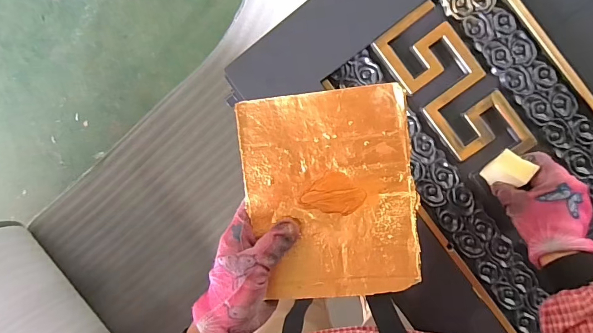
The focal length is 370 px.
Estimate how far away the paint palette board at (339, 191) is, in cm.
31.0
